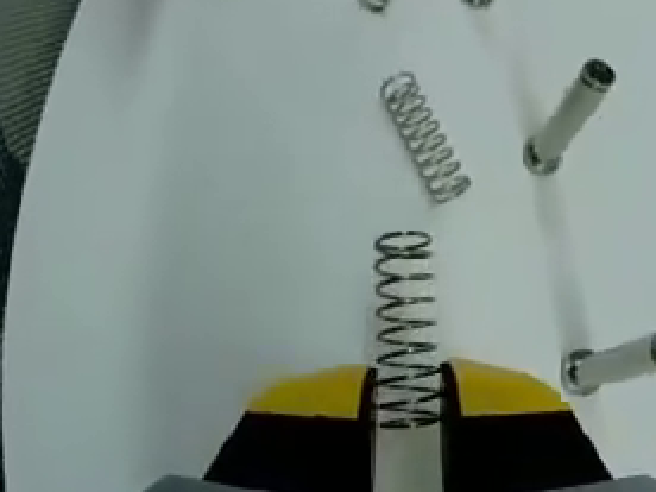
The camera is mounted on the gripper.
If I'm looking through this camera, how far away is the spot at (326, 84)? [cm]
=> 20.2 cm
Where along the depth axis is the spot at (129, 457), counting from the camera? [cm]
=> 15.3 cm
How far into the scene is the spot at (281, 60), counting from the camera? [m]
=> 0.206 m
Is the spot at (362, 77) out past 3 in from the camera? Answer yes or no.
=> Yes
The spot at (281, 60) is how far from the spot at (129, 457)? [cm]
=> 16.9 cm
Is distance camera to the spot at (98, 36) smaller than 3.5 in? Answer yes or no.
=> No
